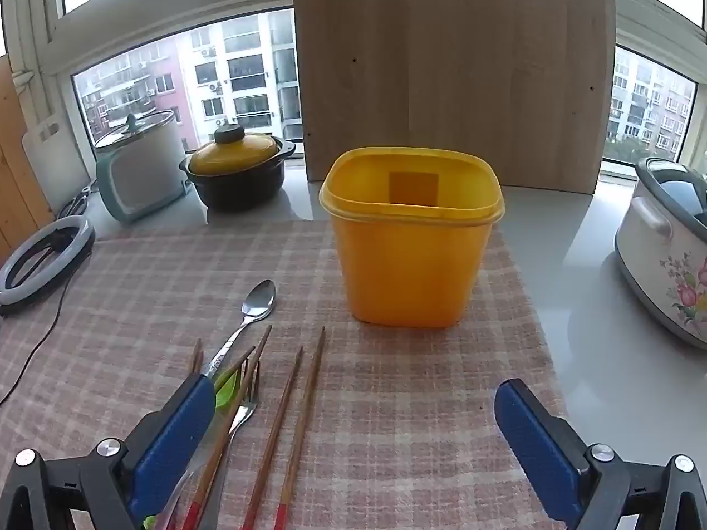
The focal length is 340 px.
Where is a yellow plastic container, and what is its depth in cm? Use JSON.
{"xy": [412, 215], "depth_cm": 23.2}
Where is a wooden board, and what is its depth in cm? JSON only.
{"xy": [481, 54], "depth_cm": 42.5}
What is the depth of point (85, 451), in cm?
22.7
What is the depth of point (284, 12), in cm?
48.3
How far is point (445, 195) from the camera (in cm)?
33.1
